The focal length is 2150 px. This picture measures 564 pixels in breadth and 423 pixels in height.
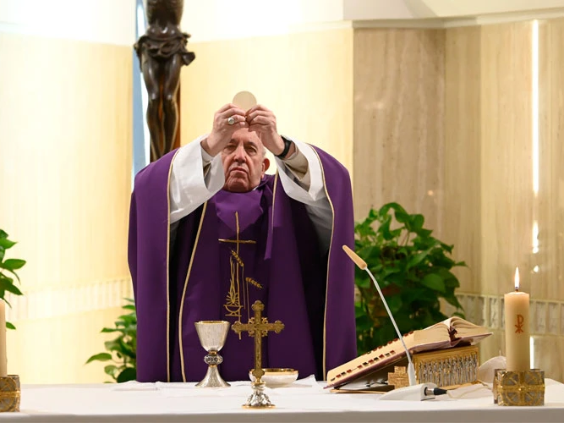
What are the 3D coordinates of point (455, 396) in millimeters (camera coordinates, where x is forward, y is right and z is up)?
(5904, 476, -507)

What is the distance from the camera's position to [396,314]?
12.6 meters

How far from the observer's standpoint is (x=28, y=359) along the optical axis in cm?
1439

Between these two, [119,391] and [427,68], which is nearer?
[119,391]

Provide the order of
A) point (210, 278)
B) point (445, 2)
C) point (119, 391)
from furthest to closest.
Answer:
point (445, 2)
point (210, 278)
point (119, 391)

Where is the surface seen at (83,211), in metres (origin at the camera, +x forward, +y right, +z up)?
(15.38, -1.42, 0.00)

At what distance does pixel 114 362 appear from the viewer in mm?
15120

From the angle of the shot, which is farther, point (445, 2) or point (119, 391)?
point (445, 2)

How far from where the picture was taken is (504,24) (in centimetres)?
1354

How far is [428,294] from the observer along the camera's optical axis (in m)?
12.6

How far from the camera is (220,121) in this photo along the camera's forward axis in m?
7.26

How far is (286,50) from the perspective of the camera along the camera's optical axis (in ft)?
48.4

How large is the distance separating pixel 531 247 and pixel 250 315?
5650 mm

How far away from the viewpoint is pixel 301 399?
5.88 metres

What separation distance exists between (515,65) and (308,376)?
623 centimetres

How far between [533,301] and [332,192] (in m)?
5.86

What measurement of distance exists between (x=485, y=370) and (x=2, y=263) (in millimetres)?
6097

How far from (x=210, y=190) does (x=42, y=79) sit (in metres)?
7.31

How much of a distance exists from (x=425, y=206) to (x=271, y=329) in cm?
806

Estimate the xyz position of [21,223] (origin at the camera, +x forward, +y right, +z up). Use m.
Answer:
(14.38, -1.74, -0.08)

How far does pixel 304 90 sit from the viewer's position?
14.6 m

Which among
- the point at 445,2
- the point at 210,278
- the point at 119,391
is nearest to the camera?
the point at 119,391

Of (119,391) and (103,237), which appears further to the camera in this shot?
(103,237)
